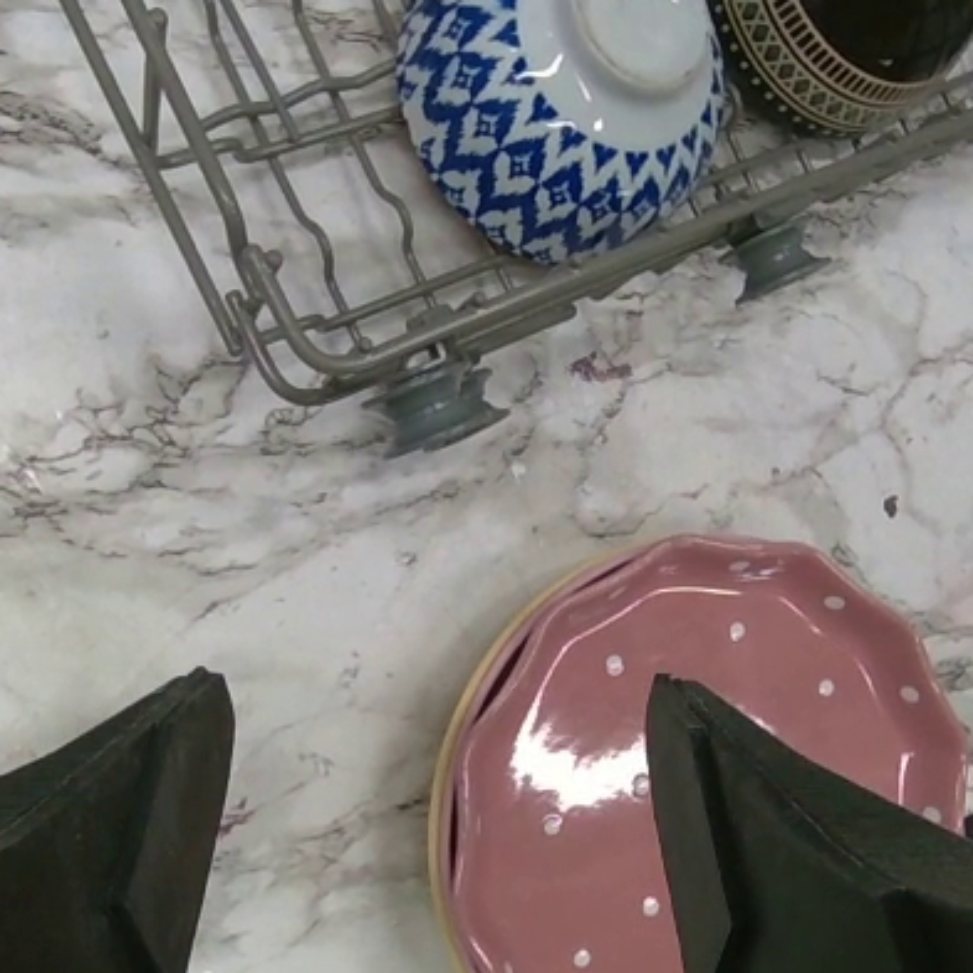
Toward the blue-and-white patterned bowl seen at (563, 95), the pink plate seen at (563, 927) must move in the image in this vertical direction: up.
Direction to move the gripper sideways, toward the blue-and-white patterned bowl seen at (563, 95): right.
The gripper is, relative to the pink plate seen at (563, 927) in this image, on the left.
